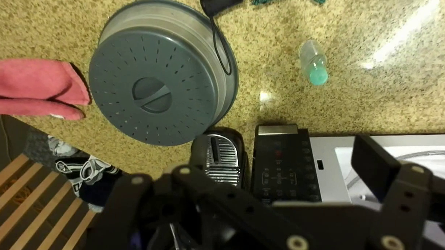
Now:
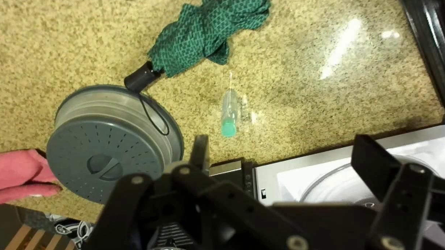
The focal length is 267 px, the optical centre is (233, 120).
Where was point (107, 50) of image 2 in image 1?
out of view
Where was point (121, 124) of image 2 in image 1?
[186, 46]
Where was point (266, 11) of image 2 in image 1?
out of view
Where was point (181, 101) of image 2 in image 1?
[251, 41]
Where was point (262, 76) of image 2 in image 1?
[354, 31]
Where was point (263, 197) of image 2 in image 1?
[321, 168]
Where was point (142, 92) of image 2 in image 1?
[213, 18]
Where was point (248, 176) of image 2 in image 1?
[304, 142]
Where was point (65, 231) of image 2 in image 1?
[65, 170]
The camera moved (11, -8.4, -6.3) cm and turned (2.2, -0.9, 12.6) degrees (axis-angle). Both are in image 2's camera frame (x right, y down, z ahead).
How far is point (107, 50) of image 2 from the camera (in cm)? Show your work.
In image 1: out of view, so can't triangulate
Depth ≈ 46.5 cm
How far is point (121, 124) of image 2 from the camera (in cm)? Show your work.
In image 1: (186, 46)
Lens distortion: small
Without the rotation = (186, 46) rotated by (-2.2, 0.9, -12.6) degrees = (177, 68)
Parallax in x = 177 - 121 = 56 px
Pixels from centre = 177 - 233 = -56 px
Depth = (focal length × move right - pixels from centre × move ahead) / parallax = (267 × 11 - (-56) × (-6.3)) / 56 = (2937 - 352.8) / 56 = 2584.2 / 56 = 46.1 cm
